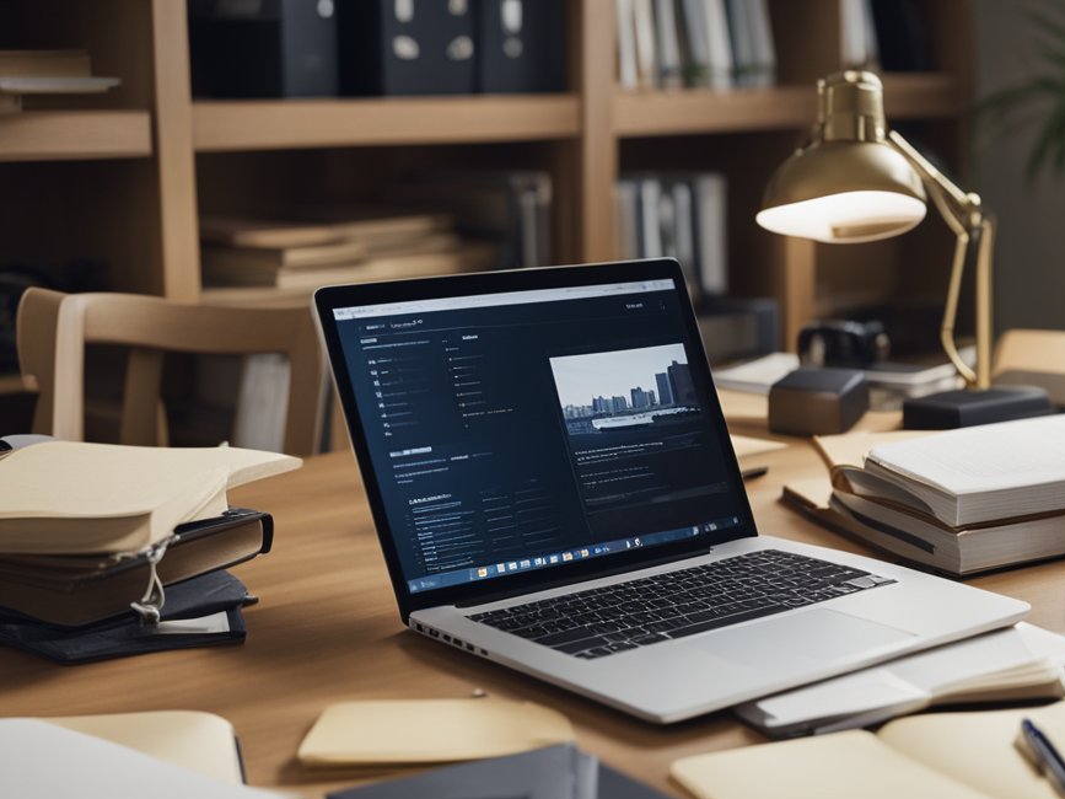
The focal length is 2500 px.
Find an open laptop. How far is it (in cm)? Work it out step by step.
Position in the image: (595, 498)
Endpoints: (313, 301), (864, 665)
Span in pixels = sqrt((864 - 313)**2 + (665 - 301)**2) = 660 px
Actual span ~ 39.5 cm
Depth = focal length * actual span / span in pixels = 2500 * 39.5 / 660 = 149.6 cm
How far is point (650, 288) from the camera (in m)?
1.615
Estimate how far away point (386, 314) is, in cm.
149.5
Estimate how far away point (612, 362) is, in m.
1.576
